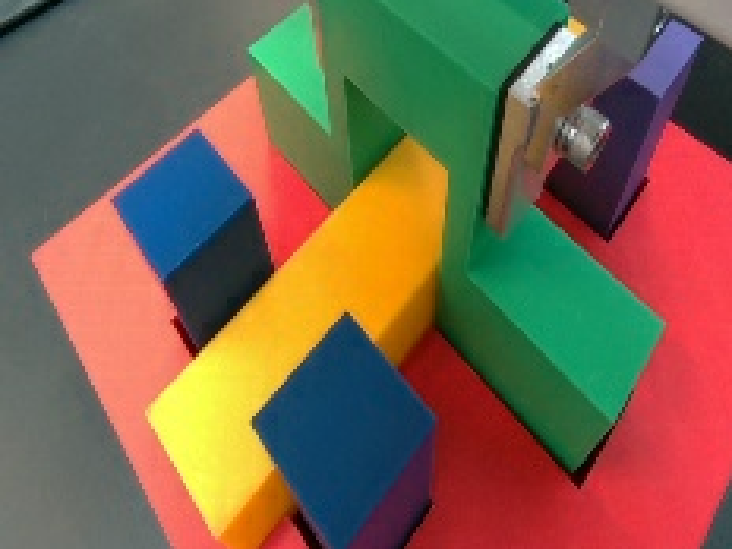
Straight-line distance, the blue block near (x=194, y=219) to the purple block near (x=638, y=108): 5.5 inches.
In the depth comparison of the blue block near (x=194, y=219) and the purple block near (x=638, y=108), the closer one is the blue block.
